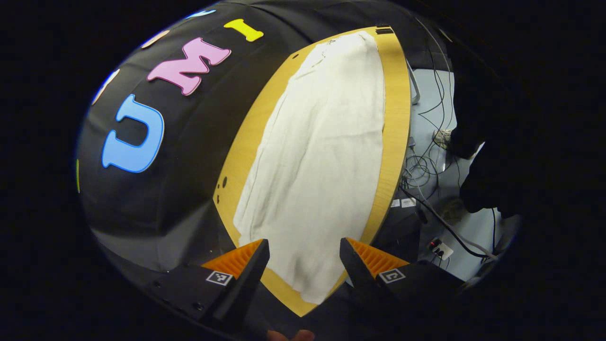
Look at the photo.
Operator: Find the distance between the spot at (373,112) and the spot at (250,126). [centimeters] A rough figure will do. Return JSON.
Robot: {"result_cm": 54}
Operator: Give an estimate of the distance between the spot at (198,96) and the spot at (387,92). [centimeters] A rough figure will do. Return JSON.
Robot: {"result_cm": 72}
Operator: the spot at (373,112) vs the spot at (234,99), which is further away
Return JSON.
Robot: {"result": "spot at (234,99)"}
